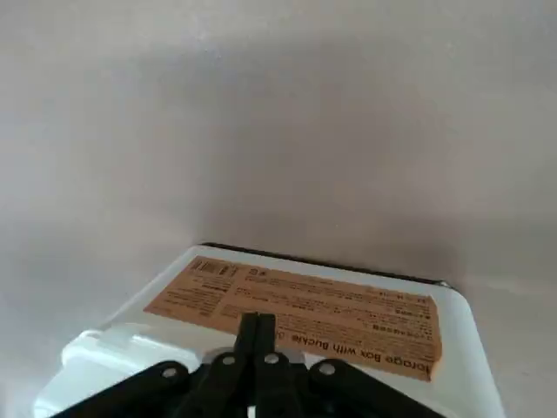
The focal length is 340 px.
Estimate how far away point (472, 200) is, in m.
0.19
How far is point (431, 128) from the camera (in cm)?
17.6
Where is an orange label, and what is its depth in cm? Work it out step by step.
Position in the image: (304, 303)
Edges: (175, 277), (441, 342)
Size in the image = √((441 - 175)² + (342 - 277)²) = 274 px
Actual size ≈ 15.4 cm
Distance from the camera = focal length · actual size / size in the image = 340 · 15.4 / 274 = 19.1 cm
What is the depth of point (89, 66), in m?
0.23
